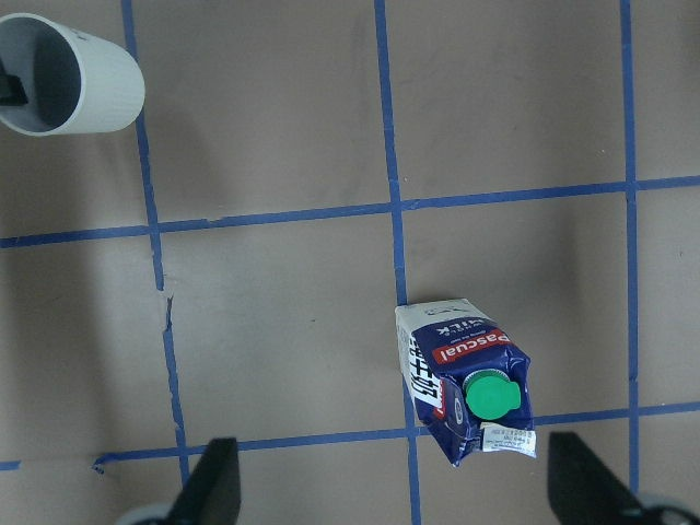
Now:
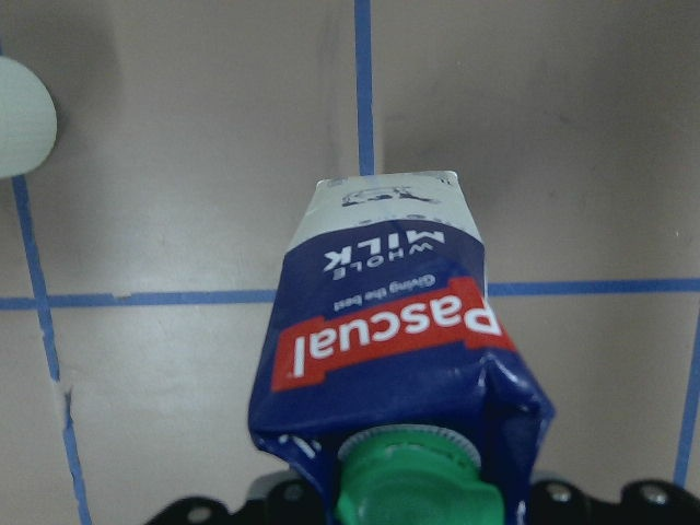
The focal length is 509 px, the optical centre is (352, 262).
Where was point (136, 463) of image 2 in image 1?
[220, 357]
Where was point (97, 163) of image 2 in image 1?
[200, 123]
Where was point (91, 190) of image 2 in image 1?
[194, 143]
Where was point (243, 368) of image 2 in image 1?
[303, 271]
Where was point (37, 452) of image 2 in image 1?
[141, 354]
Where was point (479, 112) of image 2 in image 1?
[461, 74]
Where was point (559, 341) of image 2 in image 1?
[531, 235]
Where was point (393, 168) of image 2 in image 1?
[405, 116]
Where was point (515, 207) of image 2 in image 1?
[491, 138]
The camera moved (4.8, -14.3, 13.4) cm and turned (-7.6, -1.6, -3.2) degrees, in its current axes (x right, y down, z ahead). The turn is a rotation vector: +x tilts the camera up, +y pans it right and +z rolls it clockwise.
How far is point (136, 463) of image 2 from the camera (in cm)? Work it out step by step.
Match in image 1: (220, 357)
Lens distortion: small
With the camera's turn undone = (220, 357) rotated by (7.6, 1.6, 3.2) degrees = (234, 281)
Parallax in y = 281 − 463 = -182 px
Pixels from centre = 281 − 262 = 19 px
Depth = (focal length × move down − pixels from centre × move ahead) ÷ parallax = (509 × (-14.3) − 19 × 13.4) ÷ (-182) = (-7278.7 − 254.6) ÷ (-182) = -7533.3 ÷ (-182) = 41.4 cm
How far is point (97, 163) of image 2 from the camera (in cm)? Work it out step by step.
Match in image 1: (200, 123)
Lens distortion: small
With the camera's turn undone = (200, 123) rotated by (7.6, 1.6, 3.2) degrees = (219, 40)
Parallax in y = 40 − 163 = -123 px
Pixels from centre = 40 − 262 = -222 px
Depth = (focal length × move down − pixels from centre × move ahead) ÷ parallax = (509 × (-14.3) − (-222) × 13.4) ÷ (-123) = (-7278.7 − (-2974.8)) ÷ (-123) = -4303.9 ÷ (-123) = 35.0 cm
